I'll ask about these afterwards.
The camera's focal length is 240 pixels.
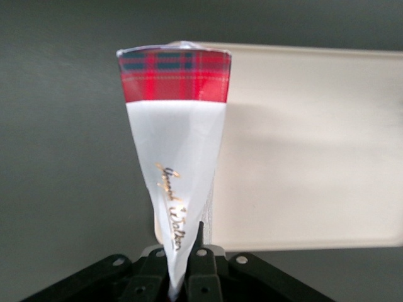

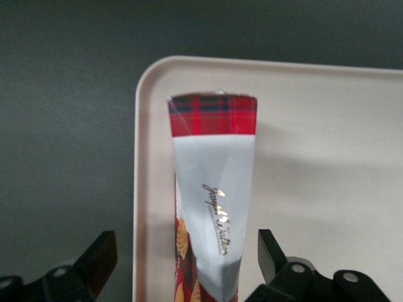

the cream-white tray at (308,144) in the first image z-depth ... 323mm
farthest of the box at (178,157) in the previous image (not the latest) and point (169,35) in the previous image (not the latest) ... point (169,35) in the previous image (not the latest)
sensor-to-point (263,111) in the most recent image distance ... 213mm
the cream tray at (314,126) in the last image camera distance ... 216mm
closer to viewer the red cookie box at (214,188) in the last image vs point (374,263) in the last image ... the red cookie box at (214,188) in the last image
